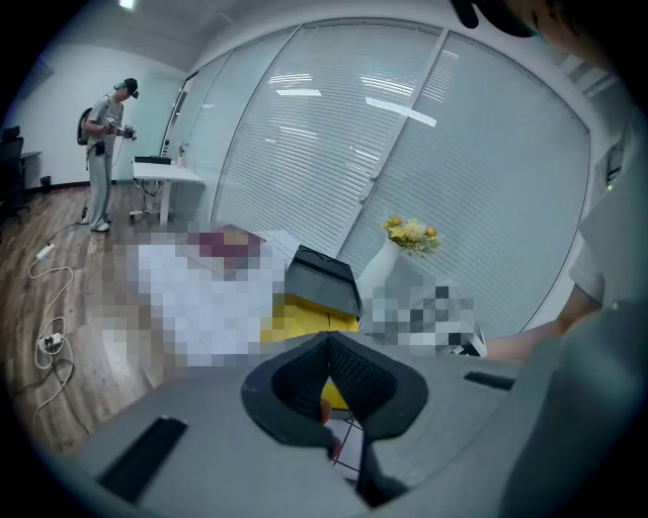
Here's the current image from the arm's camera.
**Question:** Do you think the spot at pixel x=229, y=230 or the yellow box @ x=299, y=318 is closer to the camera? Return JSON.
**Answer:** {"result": "yellow box @ x=299, y=318"}

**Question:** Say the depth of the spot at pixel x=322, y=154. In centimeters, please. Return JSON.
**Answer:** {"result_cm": 66.6}

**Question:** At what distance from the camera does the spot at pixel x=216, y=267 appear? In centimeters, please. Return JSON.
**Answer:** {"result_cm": 32.7}

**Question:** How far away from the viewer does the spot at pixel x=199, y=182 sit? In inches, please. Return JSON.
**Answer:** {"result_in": 43.8}

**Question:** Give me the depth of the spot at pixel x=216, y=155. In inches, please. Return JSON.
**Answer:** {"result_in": 37.9}

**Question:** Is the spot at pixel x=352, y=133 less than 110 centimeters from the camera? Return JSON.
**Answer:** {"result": true}

